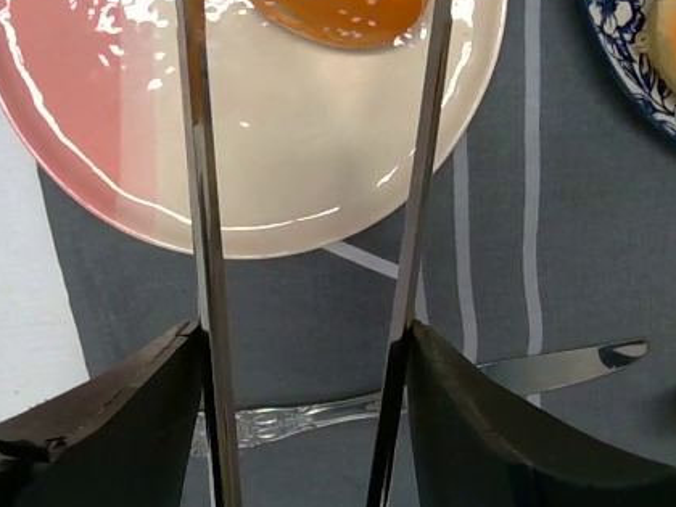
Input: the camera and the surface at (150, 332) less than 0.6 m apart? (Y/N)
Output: Y
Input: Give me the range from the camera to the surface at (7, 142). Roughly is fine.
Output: 0.27 m
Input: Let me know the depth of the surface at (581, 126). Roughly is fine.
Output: 0.27 m
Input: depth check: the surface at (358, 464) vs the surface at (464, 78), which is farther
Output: the surface at (358, 464)
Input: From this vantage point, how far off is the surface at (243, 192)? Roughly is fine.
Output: 0.27 m
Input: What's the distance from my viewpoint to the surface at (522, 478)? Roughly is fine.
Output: 0.06 m
